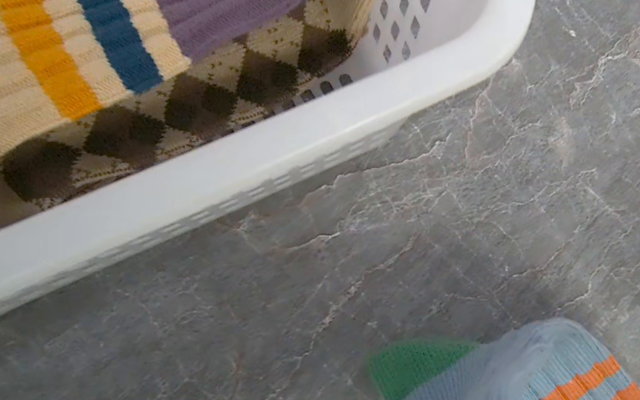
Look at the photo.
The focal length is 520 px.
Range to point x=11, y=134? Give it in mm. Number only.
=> 228
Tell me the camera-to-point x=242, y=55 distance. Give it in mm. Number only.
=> 257
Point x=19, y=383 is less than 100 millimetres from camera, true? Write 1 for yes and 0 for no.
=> 0
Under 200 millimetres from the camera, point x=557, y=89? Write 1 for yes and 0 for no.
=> 0
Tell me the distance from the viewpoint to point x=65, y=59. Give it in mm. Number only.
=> 231
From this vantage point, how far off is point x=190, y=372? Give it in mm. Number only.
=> 233
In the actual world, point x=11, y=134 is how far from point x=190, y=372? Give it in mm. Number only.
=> 99
